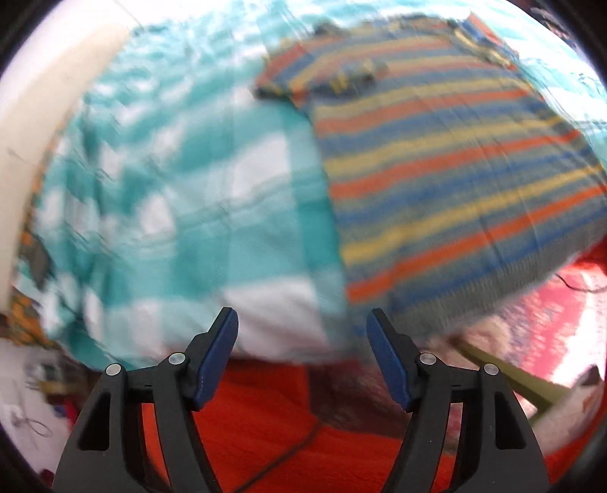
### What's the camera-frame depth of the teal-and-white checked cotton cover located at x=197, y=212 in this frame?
The distance between the lens and the teal-and-white checked cotton cover located at x=197, y=212 is 246 millimeters.

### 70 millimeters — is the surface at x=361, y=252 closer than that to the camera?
Nope

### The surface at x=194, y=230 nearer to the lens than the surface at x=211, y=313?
Nope

